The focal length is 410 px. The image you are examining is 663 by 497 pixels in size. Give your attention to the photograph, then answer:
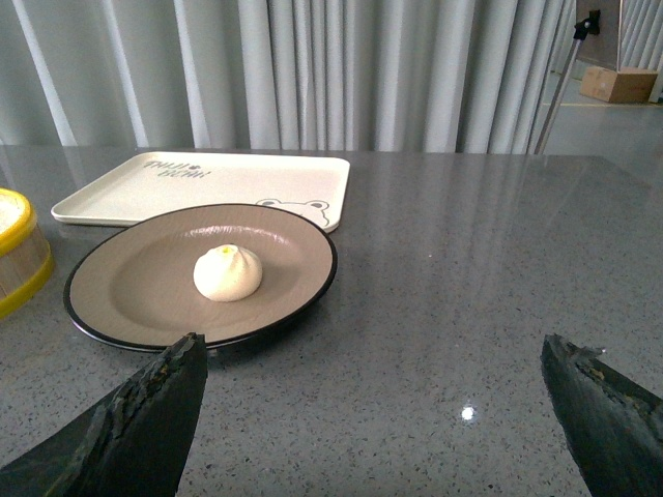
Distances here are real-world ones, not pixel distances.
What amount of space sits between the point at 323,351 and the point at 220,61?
0.617 metres

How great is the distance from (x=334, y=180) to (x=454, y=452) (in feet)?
1.525

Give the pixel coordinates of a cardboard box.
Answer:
(620, 84)

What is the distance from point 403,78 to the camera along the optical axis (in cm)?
72.7

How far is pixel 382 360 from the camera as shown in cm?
31.8

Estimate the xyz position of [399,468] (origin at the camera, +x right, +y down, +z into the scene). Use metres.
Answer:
(0.040, 0.127, 0.242)

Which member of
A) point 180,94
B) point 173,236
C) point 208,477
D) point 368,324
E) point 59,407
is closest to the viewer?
point 208,477

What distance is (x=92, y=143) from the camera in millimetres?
823

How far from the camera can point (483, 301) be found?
1.256 feet

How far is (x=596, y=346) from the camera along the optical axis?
1.090 feet

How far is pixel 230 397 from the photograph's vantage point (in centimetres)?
28.7

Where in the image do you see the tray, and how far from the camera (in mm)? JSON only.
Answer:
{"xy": [207, 186], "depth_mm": 624}

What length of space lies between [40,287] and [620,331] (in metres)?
0.532

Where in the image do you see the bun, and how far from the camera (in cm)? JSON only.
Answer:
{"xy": [229, 271], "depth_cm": 33.4}

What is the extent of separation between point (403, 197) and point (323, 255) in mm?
267

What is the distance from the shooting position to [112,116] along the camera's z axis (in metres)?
0.820

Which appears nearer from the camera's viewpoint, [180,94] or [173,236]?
[173,236]

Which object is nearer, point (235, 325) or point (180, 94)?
point (235, 325)

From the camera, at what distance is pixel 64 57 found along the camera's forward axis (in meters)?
0.735

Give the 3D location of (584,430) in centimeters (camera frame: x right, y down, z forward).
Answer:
(5.2, 3.7, 8.5)
